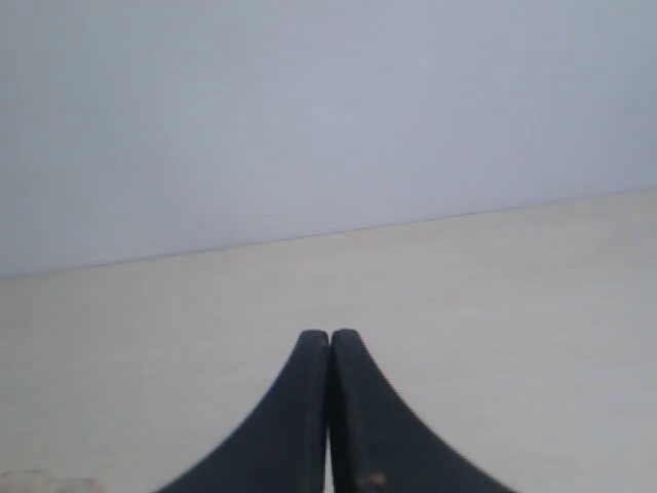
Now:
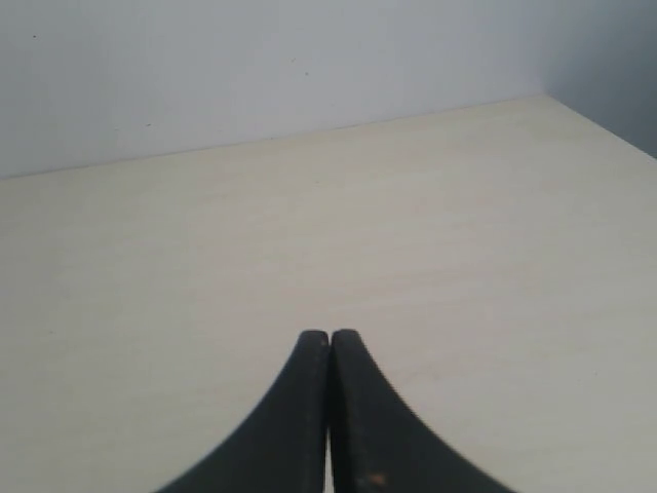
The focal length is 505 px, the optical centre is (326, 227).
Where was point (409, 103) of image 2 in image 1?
[525, 202]
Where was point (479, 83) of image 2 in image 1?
[607, 183]
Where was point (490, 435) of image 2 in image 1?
out of view
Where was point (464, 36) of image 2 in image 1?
[593, 141]
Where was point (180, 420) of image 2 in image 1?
out of view
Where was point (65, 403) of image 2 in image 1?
out of view
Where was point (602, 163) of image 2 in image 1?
out of view
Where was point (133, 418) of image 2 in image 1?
out of view
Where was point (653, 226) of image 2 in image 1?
out of view
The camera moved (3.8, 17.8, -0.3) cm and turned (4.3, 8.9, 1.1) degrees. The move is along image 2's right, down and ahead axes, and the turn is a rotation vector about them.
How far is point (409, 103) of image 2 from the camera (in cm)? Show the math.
In image 1: (525, 202)
Lens distortion: small
Corrected for the turn = (525, 202) rotated by (-4.3, -8.9, -1.1) degrees = (439, 237)
Parallax in y = 237 − 103 = 134 px
Pixels from centre = 237 − 227 = 10 px
Depth = (focal length × move down − pixels from centre × move ahead) ÷ parallax = (505 × 17.8 − 10 × (-0.3)) ÷ 134 = (8989 − (-3)) ÷ 134 = 8992 ÷ 134 = 67.1 cm
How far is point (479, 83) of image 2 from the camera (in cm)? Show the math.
In image 1: (607, 183)
Lens distortion: small
Corrected for the turn = (607, 183) rotated by (-4.3, -8.9, -1.1) degrees = (510, 219)
Parallax in y = 219 − 83 = 136 px
Pixels from centre = 219 − 227 = -8 px
Depth = (focal length × move down − pixels from centre × move ahead) ÷ parallax = (505 × 17.8 − (-8) × (-0.3)) ÷ 136 = (8989 − 2.4) ÷ 136 = 8986.6 ÷ 136 = 66.1 cm
